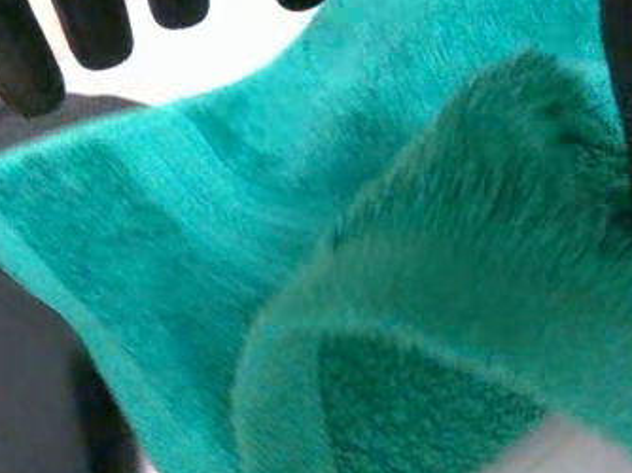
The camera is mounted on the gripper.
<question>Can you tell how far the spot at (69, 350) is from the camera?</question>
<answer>188 mm.</answer>
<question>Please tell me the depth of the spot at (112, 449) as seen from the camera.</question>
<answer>191 mm.</answer>
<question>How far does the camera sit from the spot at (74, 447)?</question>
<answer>179 mm.</answer>
